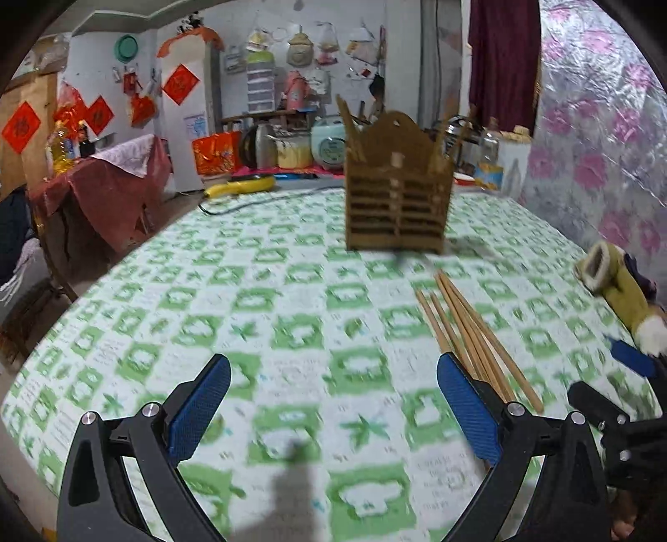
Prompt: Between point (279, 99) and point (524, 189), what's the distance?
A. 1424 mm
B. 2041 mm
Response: B

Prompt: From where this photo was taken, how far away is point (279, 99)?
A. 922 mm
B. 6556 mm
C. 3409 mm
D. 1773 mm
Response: D

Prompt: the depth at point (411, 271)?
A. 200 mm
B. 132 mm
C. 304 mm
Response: C

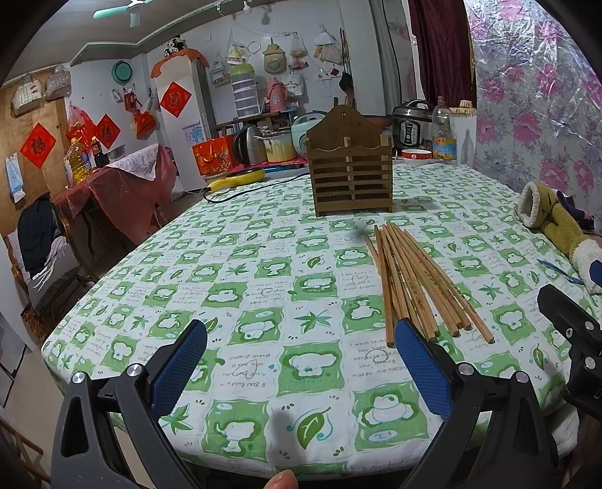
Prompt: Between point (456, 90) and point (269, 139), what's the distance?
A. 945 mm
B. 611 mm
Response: A

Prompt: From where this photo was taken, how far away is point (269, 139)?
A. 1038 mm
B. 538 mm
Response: A

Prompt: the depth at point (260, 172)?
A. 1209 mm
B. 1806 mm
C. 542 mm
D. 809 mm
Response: D

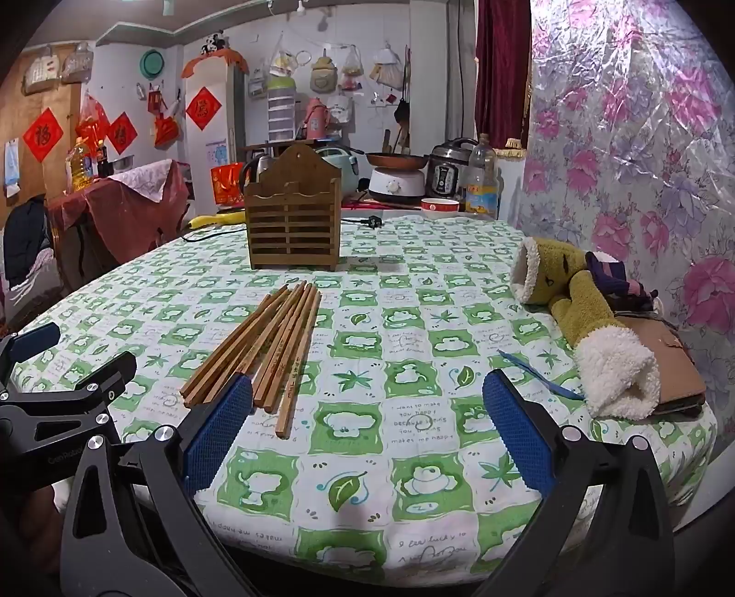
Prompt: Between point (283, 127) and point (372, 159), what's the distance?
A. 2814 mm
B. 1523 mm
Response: B

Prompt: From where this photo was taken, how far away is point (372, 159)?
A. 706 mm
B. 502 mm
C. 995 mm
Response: C

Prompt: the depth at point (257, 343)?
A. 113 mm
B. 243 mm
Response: B

